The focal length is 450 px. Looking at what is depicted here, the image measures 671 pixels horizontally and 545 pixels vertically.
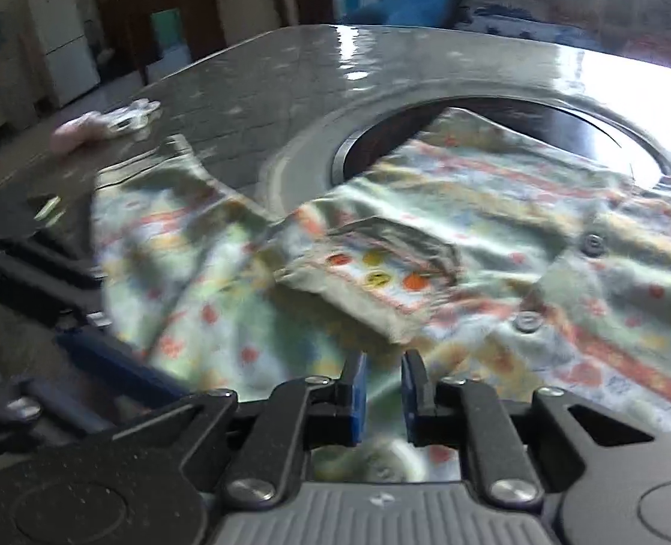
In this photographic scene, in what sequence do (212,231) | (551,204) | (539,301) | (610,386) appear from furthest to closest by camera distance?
1. (212,231)
2. (551,204)
3. (539,301)
4. (610,386)

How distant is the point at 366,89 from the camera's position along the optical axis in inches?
17.25

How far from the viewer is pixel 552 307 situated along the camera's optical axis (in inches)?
7.12

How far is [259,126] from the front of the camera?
0.413m

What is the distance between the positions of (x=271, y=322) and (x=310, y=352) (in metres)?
0.028

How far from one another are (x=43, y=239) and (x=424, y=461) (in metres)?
0.177

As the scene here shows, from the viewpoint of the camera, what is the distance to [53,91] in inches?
131.36

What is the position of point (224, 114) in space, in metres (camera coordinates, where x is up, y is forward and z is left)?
(0.169, 0.456, 0.123)

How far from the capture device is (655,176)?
0.253 meters

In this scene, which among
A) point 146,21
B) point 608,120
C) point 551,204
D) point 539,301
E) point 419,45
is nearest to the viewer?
point 539,301

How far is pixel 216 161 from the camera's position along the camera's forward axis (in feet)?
1.218

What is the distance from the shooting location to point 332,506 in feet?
0.179

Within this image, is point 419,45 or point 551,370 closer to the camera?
point 551,370

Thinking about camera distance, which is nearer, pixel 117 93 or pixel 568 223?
pixel 568 223

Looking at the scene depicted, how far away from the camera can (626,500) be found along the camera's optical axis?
0.046m

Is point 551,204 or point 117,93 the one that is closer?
point 551,204

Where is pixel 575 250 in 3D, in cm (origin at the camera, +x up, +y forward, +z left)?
(1.0, 20.6, -12.2)

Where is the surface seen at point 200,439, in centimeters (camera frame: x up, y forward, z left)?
(-2.9, 7.3, 2.4)

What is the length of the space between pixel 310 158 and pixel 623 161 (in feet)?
0.800

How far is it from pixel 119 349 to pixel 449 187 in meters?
0.220

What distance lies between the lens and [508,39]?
51.9 centimetres

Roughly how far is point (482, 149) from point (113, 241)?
0.909ft

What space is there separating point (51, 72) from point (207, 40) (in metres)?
1.811
